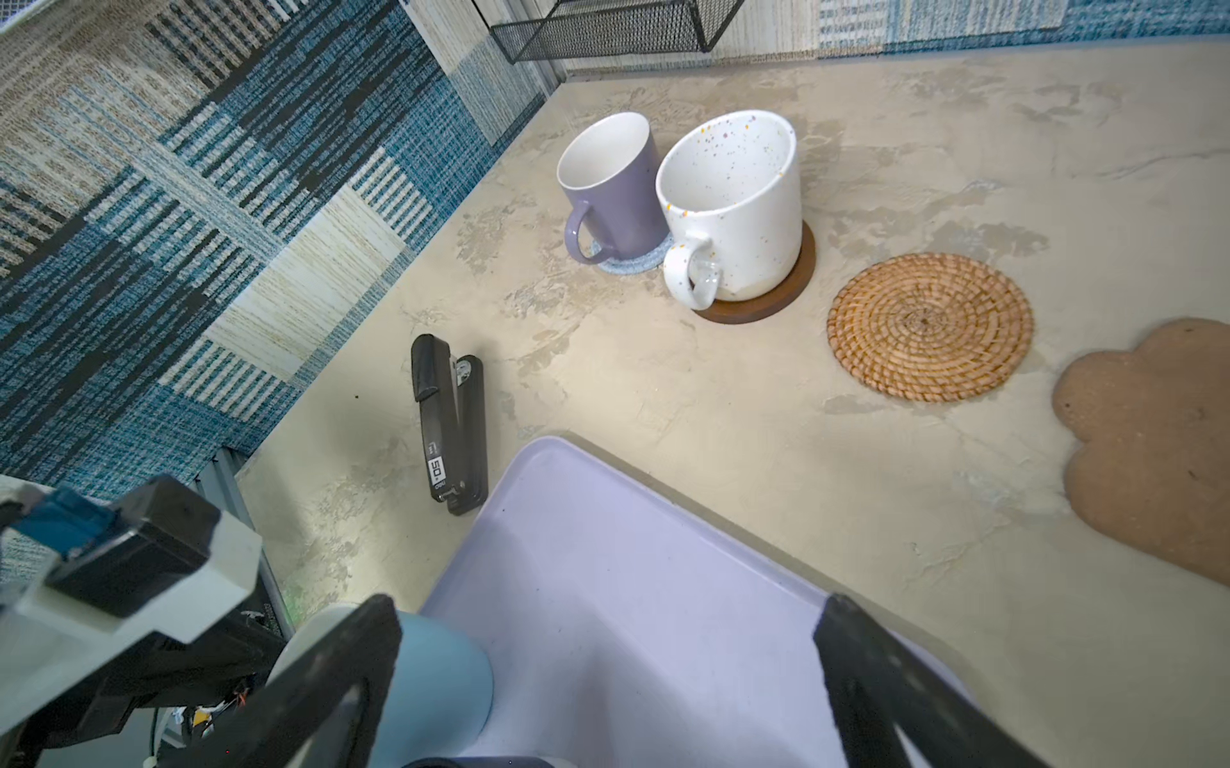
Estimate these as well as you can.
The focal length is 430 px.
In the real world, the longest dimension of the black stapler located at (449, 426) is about 14.9 centimetres.
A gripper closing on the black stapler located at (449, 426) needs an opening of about 5.7 centimetres.
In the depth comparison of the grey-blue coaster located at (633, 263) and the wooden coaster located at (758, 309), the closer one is the wooden coaster.
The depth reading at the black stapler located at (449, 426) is 36.8 centimetres.
